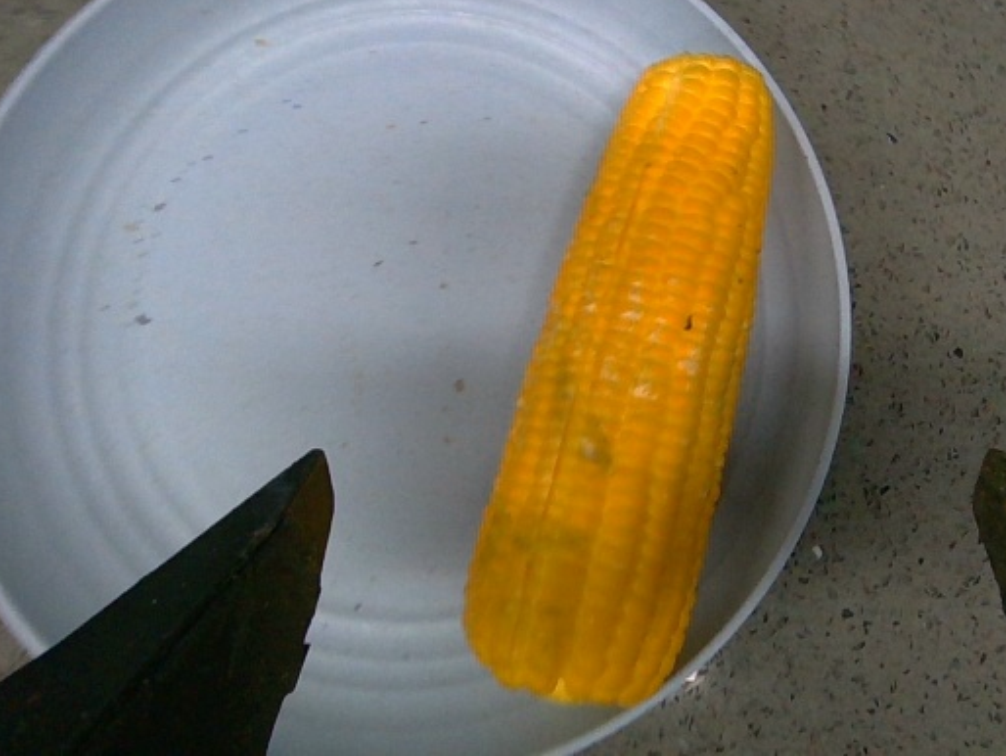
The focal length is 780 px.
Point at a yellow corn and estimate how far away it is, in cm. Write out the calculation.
Location: (633, 375)
Opposite edges: (551, 698), (729, 58)
Span in the image = √((729 - 551)² + (698 - 58)²) = 664 px
True span ≈ 14.9 cm
Distance from the camera = focal length × true span / span in the image = 780 × 14.9 / 664 = 17.5 cm
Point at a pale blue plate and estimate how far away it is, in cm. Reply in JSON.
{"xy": [243, 267], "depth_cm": 21.2}
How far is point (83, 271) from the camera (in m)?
0.203
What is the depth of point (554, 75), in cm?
22.8
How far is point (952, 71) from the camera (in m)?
0.244
